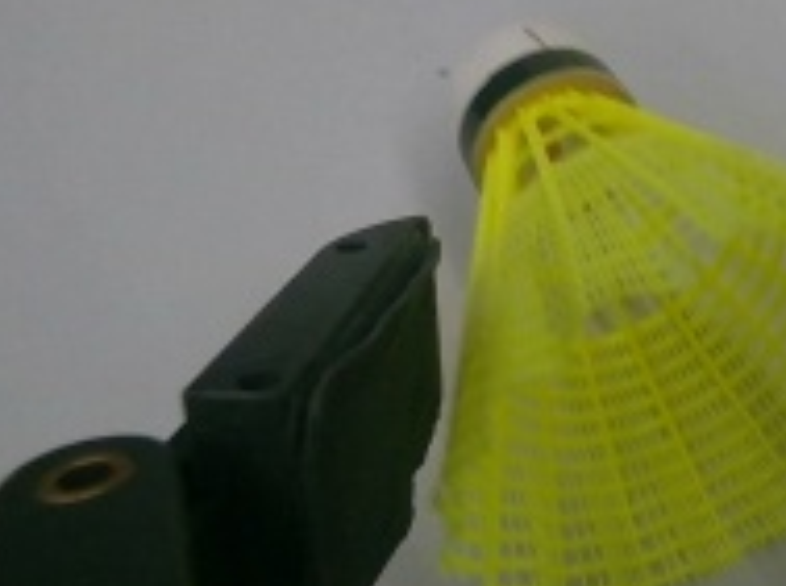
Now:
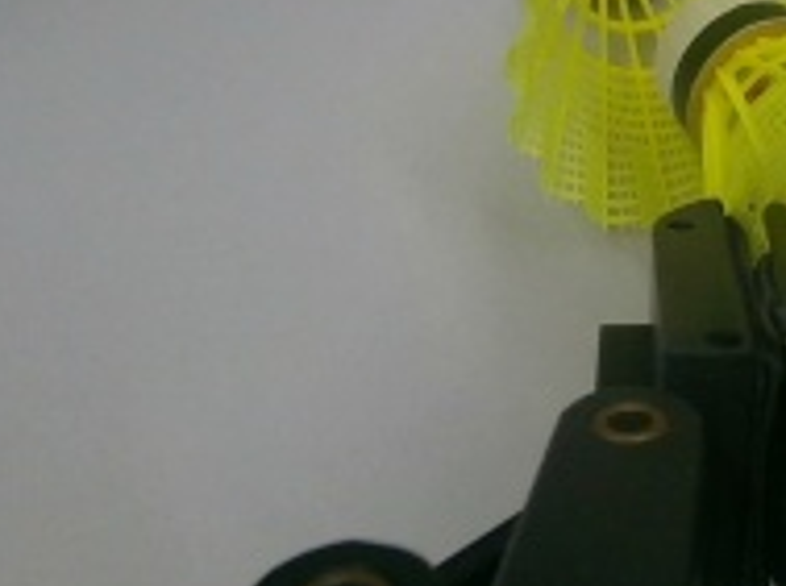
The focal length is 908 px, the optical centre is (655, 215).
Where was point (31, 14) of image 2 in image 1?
out of view
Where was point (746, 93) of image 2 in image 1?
moved
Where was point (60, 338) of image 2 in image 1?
out of view
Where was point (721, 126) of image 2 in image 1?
moved
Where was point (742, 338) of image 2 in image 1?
on the gripper
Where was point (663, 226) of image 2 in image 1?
on the gripper
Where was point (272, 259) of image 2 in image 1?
out of view
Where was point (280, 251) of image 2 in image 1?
out of view
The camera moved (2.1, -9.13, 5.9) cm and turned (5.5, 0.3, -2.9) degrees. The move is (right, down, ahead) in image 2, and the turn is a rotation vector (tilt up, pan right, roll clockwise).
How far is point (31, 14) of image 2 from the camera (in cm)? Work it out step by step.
Match in image 1: out of view, so can't triangulate
Depth: about 18.5 cm
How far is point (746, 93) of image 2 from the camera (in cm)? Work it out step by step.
Match in image 1: it moved, so can't triangulate
Depth: about 12.8 cm
